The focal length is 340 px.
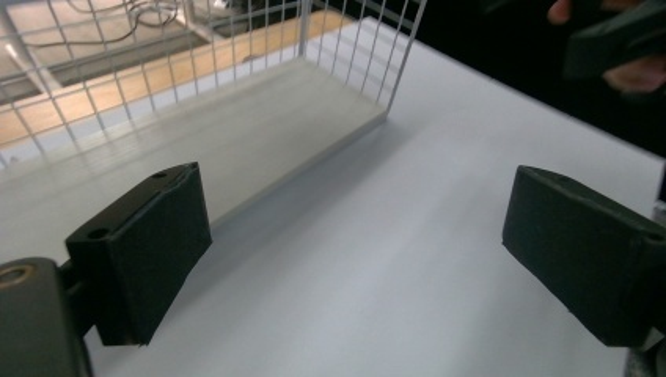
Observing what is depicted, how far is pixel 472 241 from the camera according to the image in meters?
0.320

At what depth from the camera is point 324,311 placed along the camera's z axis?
0.252 m

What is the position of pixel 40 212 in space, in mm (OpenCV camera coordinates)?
(-218, 18, 252)

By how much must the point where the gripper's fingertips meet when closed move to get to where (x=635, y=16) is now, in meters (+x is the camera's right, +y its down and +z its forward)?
(0.120, -0.076, 0.034)

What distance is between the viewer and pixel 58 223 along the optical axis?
24.9 centimetres

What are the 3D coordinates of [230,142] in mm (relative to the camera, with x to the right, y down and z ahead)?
(-101, -46, 334)

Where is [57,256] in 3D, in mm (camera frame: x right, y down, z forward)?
(-190, 47, 232)

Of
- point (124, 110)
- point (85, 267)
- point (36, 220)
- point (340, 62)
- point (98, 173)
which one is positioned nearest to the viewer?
point (85, 267)

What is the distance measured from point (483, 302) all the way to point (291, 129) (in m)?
0.243

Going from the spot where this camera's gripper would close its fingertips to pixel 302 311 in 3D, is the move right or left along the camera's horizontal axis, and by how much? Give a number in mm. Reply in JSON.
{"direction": "left", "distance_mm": 32}

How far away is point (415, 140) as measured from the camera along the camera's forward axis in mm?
408

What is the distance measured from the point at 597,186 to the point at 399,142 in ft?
0.796

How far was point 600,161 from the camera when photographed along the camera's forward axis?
436mm

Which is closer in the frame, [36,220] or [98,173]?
[36,220]

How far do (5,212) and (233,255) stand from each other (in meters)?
0.166

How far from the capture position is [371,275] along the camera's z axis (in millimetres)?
279

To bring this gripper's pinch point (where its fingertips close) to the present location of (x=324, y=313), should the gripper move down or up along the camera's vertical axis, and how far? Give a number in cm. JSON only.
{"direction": "down", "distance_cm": 9.0}

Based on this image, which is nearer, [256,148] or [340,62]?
[256,148]

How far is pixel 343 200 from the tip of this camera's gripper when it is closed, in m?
0.216

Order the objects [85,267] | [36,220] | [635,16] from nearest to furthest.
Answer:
[85,267] → [635,16] → [36,220]

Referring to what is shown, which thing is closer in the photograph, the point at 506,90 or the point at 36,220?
the point at 36,220

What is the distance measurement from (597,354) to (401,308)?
158mm

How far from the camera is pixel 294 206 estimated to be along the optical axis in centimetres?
31.3

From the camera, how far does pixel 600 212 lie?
63 millimetres

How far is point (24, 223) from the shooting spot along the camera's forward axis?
0.244 metres

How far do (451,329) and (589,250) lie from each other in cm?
22.0

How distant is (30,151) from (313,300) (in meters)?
0.281
